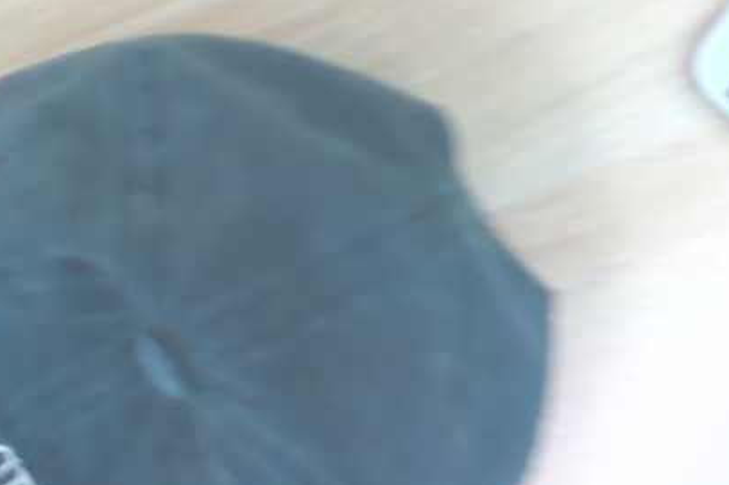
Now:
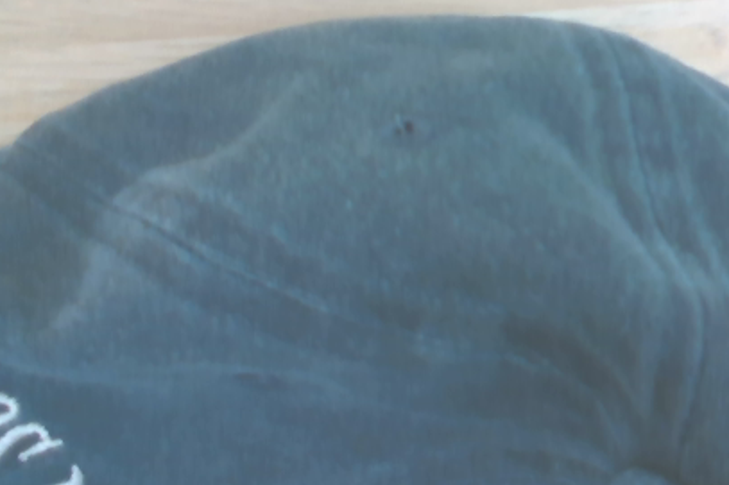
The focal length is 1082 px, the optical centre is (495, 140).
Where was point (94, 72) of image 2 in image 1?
out of view
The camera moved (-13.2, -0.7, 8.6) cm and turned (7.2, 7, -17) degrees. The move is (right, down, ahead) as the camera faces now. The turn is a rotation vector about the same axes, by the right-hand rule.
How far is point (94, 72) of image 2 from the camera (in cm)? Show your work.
In image 1: out of view, so can't triangulate
Depth by eye ≈ 23.3 cm
